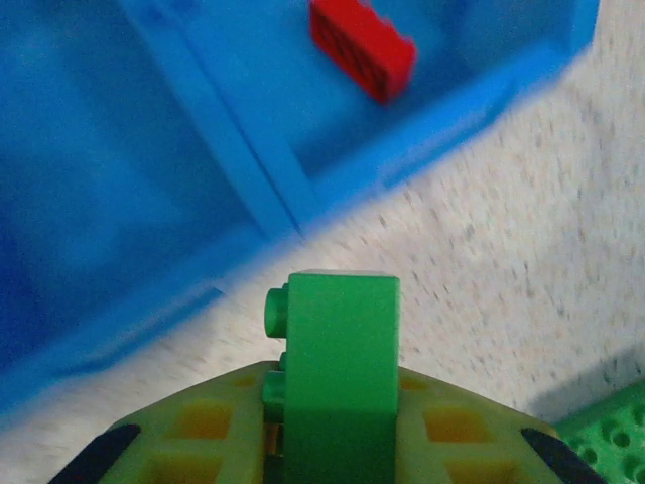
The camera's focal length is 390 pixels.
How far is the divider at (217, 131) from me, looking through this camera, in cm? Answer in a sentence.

Relative to the camera, the divider at (217, 131) sits at a depth of 12.1 centimeters.

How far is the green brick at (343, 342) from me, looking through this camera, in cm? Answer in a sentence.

Relative to the camera, the green brick at (343, 342) sits at a depth of 6.8 centimeters.

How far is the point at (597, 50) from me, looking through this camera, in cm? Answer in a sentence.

Relative to the camera, the point at (597, 50) sits at a depth of 23.0 centimeters.

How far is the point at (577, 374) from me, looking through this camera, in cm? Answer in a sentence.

Relative to the camera, the point at (577, 374) sits at a depth of 19.2 centimeters.

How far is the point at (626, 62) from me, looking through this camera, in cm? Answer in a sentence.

Relative to the camera, the point at (626, 62) sits at a depth of 22.7 centimeters.

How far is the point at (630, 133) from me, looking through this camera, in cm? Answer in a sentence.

Relative to the camera, the point at (630, 133) sits at a depth of 21.8 centimeters.

